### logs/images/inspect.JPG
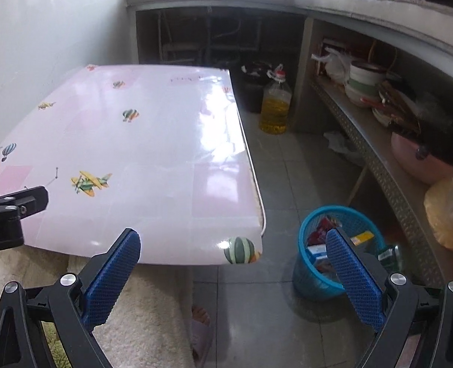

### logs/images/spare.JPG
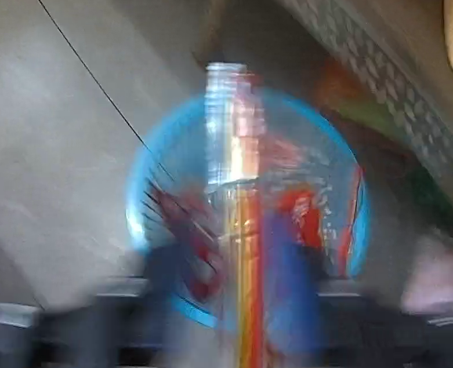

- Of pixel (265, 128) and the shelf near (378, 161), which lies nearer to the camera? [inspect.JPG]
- The shelf near (378, 161), by the look of it.
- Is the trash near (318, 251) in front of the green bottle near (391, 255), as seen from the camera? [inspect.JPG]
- No.
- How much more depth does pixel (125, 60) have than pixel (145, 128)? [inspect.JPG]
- It's 0.72 m deeper.
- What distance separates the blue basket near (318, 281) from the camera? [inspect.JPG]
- Approximately 0.48 m.
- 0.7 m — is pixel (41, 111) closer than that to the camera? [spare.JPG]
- Yes.
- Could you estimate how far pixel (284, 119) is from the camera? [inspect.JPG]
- It's 1.19 m away.
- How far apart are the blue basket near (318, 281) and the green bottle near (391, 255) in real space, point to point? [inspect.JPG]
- approx 0.18 m
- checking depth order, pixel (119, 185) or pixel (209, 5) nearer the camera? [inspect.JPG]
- Pixel (119, 185), by the look of it.
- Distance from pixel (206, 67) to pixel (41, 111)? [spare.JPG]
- Around 0.29 m.
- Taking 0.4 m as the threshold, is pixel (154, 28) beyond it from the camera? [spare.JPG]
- Yes.
